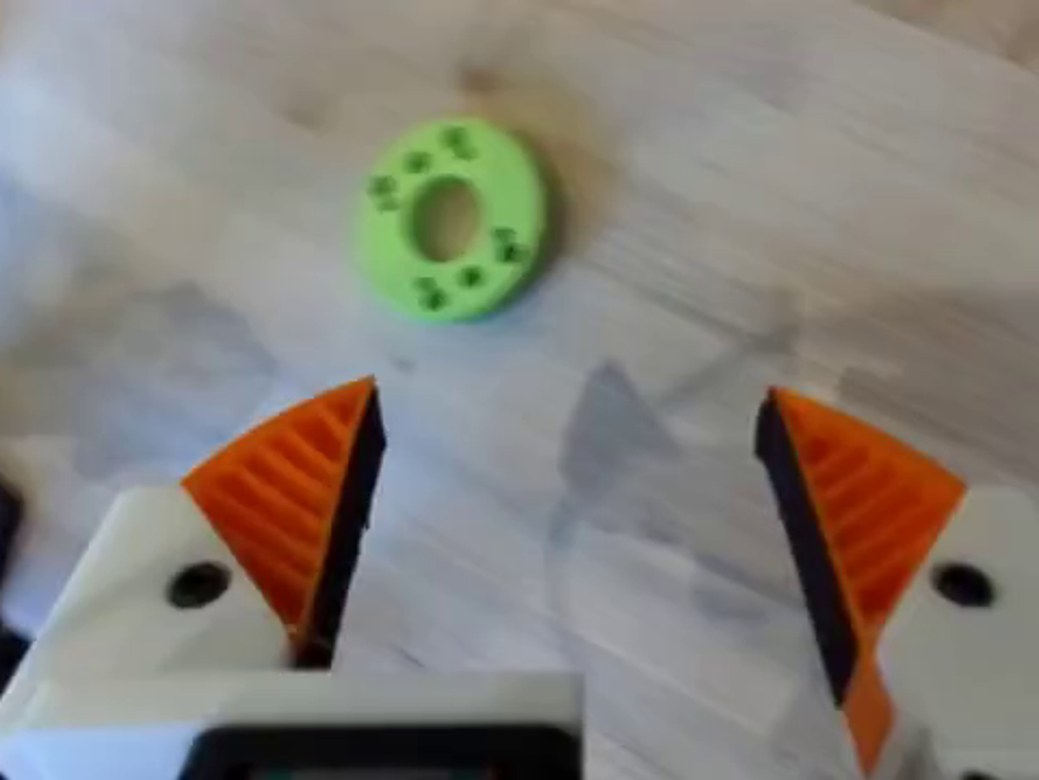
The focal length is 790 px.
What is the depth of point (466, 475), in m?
0.365
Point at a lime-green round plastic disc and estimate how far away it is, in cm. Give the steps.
Position in the image: (457, 150)
Edge pixels: (451, 120), (451, 319)
Apparent size = 319 - 120 = 199 px
Physical size ≈ 8.5 cm
Distance = focal length × physical size / apparent size = 790 × 8.5 / 199 = 33.7 cm
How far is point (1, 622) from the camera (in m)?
0.453
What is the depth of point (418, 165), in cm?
35.1
